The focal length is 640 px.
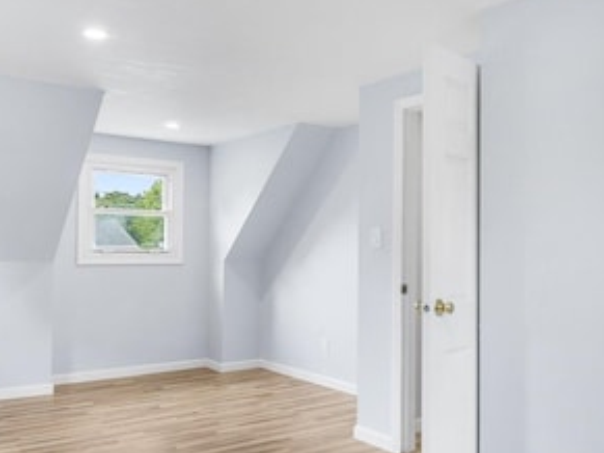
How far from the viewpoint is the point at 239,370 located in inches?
252

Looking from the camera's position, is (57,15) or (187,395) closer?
(57,15)

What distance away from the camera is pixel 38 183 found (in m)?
4.66

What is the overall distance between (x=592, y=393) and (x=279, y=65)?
2.41 meters

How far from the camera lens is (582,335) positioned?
2493 millimetres

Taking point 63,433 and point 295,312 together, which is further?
point 295,312

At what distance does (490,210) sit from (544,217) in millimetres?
256

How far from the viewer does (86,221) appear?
5.90m

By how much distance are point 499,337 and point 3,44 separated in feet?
9.50

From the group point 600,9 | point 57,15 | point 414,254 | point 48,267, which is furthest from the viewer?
point 48,267

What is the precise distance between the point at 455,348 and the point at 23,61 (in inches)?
113

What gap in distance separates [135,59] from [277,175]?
7.40 feet

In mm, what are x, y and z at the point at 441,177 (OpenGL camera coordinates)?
(570, 196, -2666)

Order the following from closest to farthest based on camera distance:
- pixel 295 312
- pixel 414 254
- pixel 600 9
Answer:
pixel 600 9
pixel 414 254
pixel 295 312

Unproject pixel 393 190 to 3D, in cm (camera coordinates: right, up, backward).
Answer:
(57, 22, -406)

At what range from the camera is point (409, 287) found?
13.3 feet

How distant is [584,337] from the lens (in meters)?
2.49

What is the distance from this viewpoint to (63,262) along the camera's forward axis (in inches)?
228

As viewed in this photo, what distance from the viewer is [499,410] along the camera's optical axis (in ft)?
9.08

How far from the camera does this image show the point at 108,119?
17.3 ft

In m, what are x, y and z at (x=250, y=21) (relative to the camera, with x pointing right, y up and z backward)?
(-0.25, 0.96, -3.09)

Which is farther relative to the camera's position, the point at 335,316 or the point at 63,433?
the point at 335,316

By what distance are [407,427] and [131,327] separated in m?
3.16
